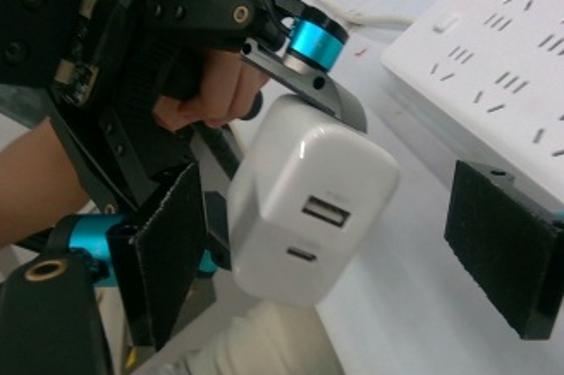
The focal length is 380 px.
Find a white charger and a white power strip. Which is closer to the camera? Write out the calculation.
White charger: at (317, 178), depth: about 8.7 cm
White power strip: at (539, 69), depth: about 17.7 cm
Compare the depths: 8.7 < 17.7
Answer: white charger
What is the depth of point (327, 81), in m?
0.105
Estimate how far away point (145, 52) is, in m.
0.143
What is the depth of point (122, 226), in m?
0.074
